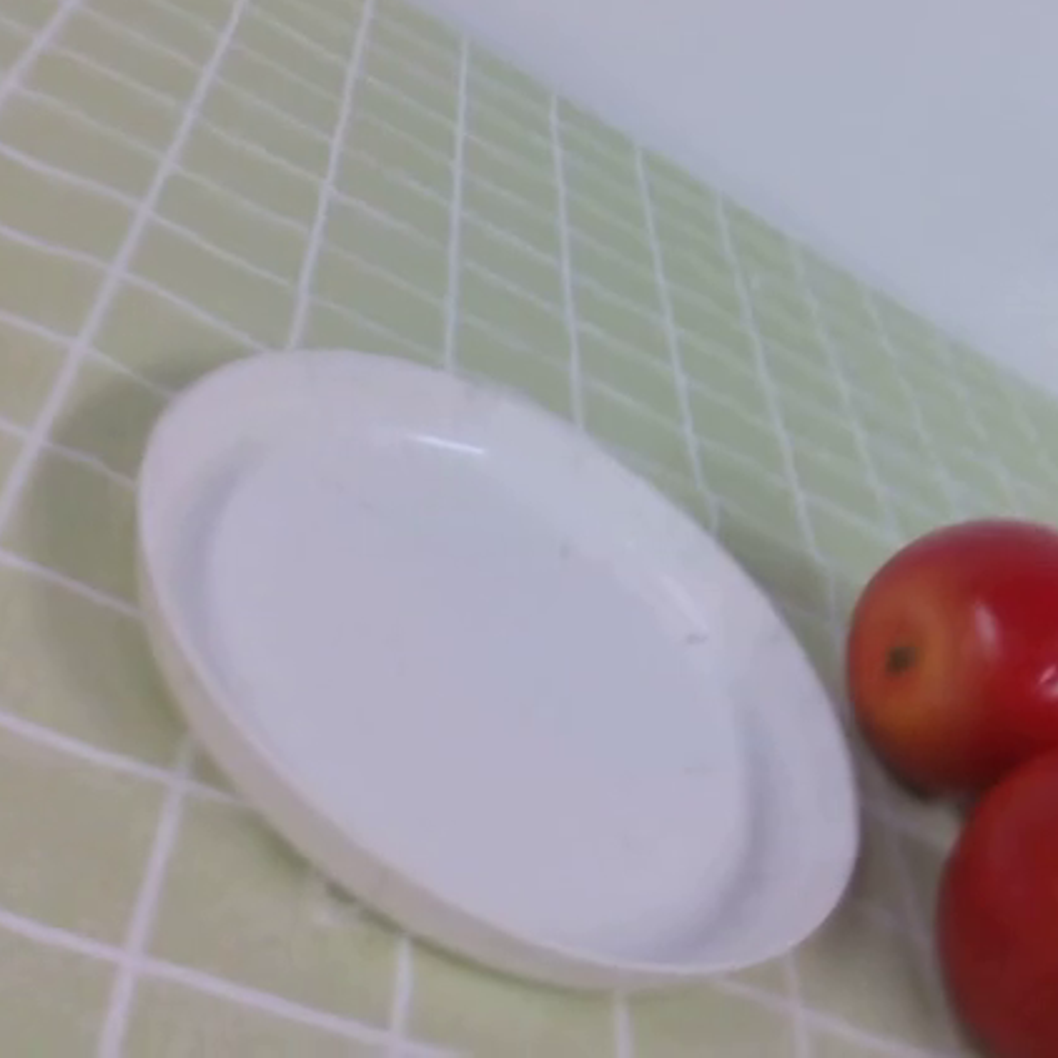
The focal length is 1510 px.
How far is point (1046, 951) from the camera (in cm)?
33.4
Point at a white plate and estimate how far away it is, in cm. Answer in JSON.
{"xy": [482, 658], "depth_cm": 35.7}
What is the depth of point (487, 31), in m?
0.727
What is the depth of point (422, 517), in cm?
38.5
